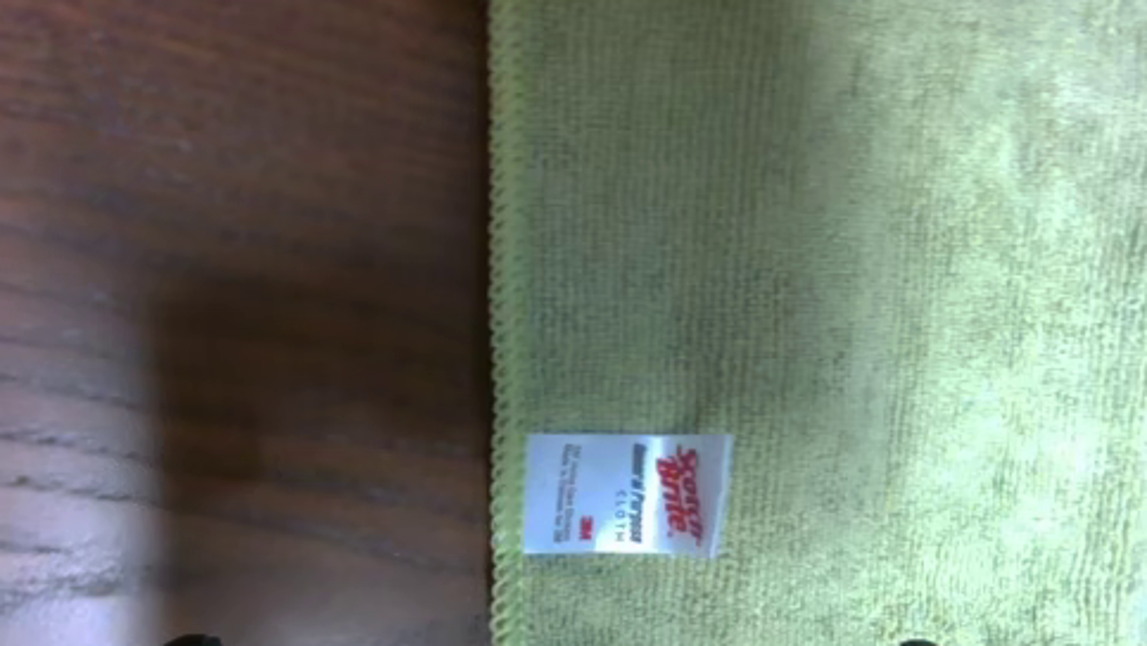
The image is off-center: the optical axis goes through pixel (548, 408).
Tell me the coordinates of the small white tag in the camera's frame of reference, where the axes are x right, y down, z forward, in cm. (1.3, 1.5, 13.6)
